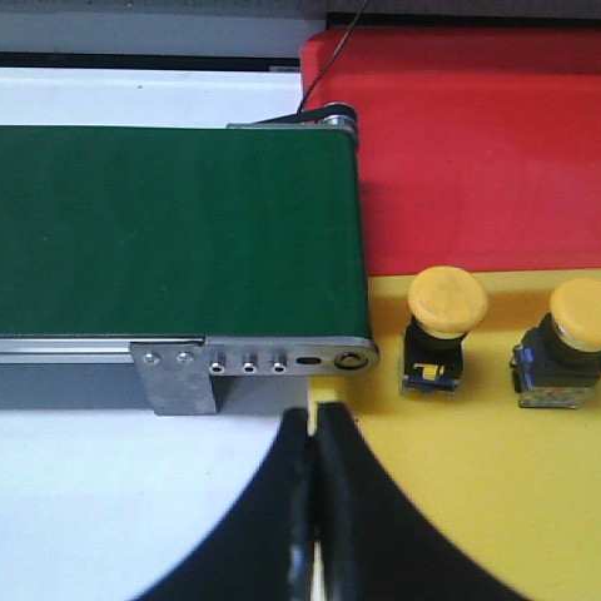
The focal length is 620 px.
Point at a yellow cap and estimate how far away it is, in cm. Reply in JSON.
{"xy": [448, 303], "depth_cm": 28.5}
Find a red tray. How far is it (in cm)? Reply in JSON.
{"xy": [523, 149], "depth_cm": 46.9}
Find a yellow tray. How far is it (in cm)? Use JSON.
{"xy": [585, 503], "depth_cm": 30.4}
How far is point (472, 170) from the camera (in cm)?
45.4
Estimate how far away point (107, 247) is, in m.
0.311
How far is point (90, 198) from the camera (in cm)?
33.1
